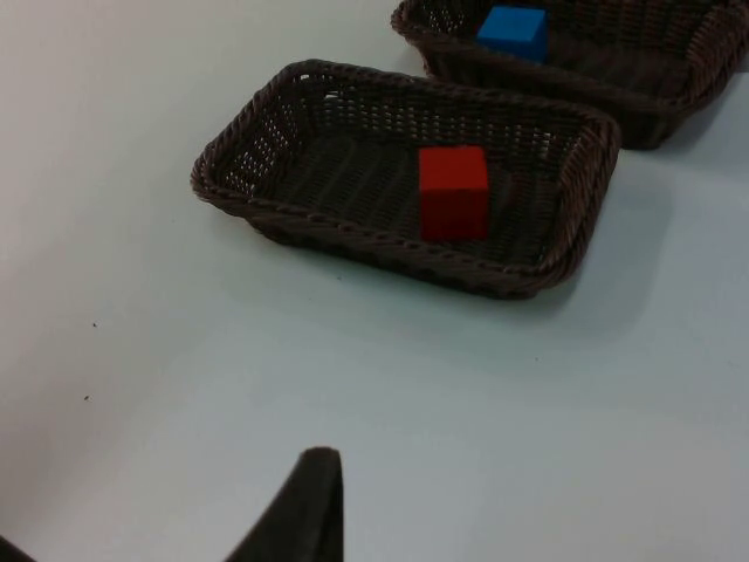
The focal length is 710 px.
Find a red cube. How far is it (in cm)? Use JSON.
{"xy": [453, 191], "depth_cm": 50.2}
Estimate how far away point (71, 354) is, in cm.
50.2
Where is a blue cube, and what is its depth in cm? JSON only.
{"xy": [514, 27], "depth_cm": 63.0}
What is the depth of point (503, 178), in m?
0.576
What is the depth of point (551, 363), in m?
0.469
